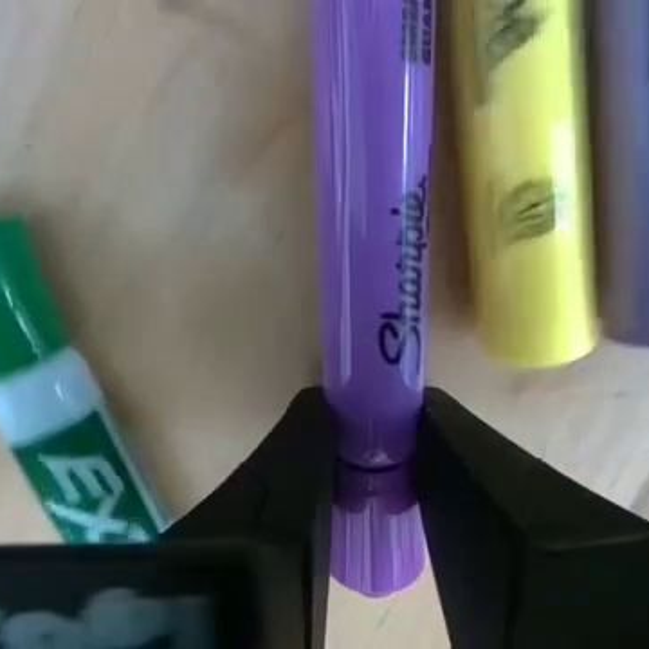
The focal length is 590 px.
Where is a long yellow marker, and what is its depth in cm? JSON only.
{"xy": [520, 60], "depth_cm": 8.3}
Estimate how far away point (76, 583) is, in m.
0.035
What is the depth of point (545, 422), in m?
0.117
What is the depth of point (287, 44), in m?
0.097
